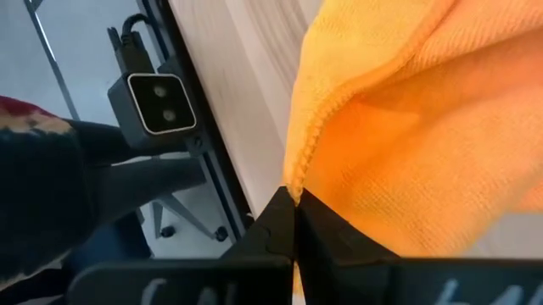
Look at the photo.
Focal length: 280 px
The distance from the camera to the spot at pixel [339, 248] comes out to 6 cm.
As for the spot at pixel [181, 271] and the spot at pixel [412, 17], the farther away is the spot at pixel [412, 17].
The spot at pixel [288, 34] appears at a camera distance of 17 cm.
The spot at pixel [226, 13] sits 19 cm from the camera.
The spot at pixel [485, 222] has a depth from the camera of 13 cm.
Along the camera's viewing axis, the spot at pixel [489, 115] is 12 cm out.
